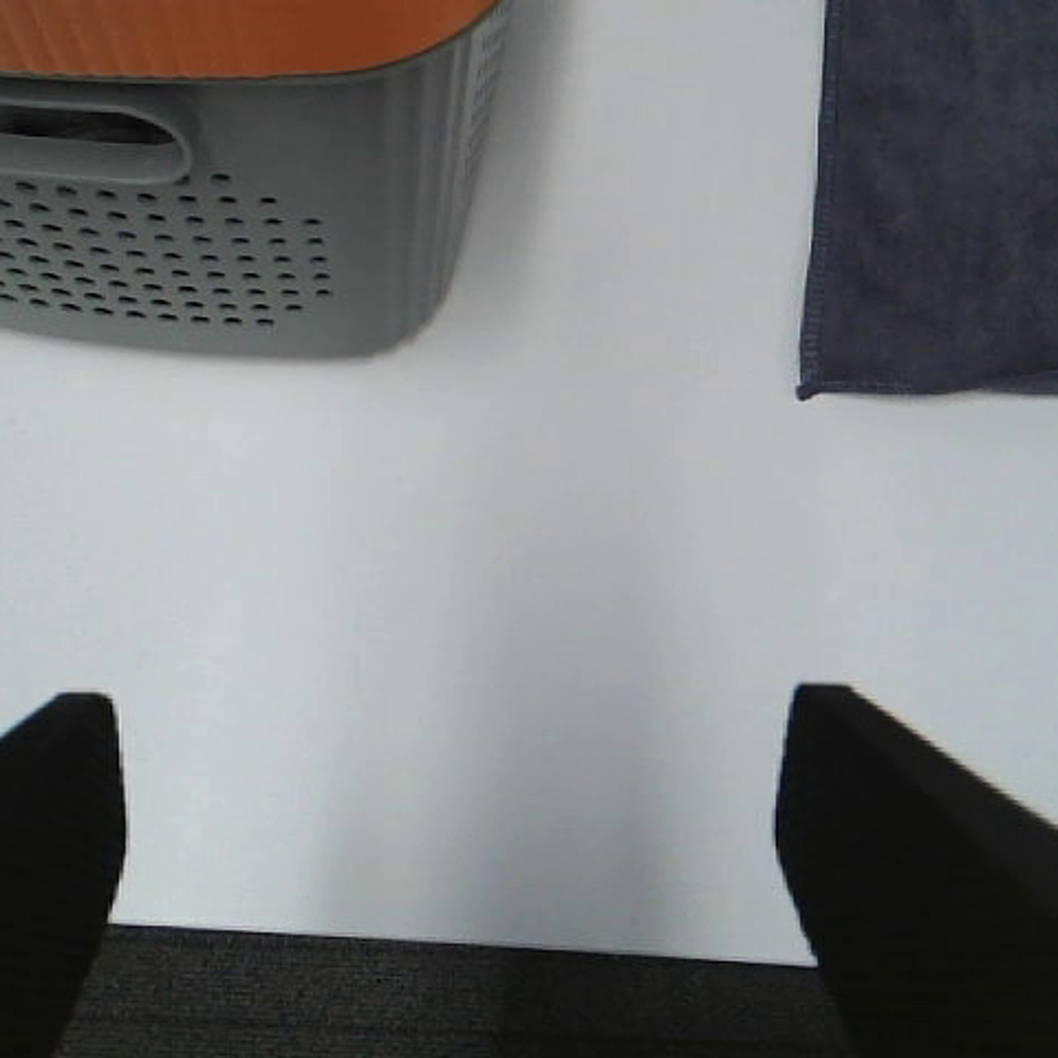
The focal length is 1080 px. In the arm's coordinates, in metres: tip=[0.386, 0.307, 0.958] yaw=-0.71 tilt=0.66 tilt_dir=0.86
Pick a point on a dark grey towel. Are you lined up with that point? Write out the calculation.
Dark grey towel: at (986, 252)
Going straight down, the gripper lands at: (429, 795)
Offset right in the image ≈ 0.205 m
Offset up in the image ≈ 0.196 m
Image right, in the arm's axes = (cos(yaw), sin(yaw)) = (cos(-0.71), sin(-0.71)) = (0.758, -0.652)
Image up, in the arm's axes = (-sin(yaw), cos(yaw)) = (0.652, 0.758)
Move = offset right · image right + offset up · image up = 0.205 · (0.758, -0.652) + 0.196 · (0.652, 0.758) = (0.283, 0.015) m
New position = tip + move = (0.386, 0.307) + (0.283, 0.015) = (0.669, 0.322) m
Distance to move = √(0.283² + 0.015²) = 0.283 m
Lined up (within 0.02 m)? 0.283 ≥ 0.02, so no
